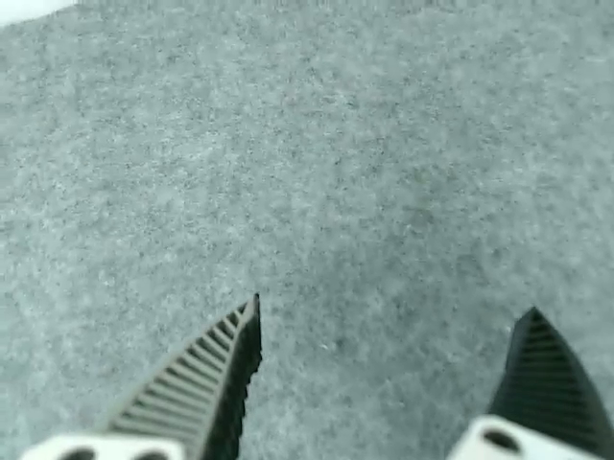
Prompt: From the camera, how far is the spot at (207,346)? (in m)
Response: 0.101 m.

Prompt: I need to know which of the spot at (341,37) and the spot at (176,419) is farther from the camera.
Response: The spot at (341,37).

Prompt: Let me know the depth of the spot at (333,192). (in m)
Response: 0.208 m.

Prompt: I need the depth offset of the spot at (345,119) relative to the spot at (143,401), please. (in m)
Response: 0.137 m.

Prompt: What is the true 3D distance from the spot at (143,401) to the spot at (333,192)? (in m)
Response: 0.142 m.

Prompt: The spot at (146,153) is how far from the camera? (in m)
Response: 0.224 m.

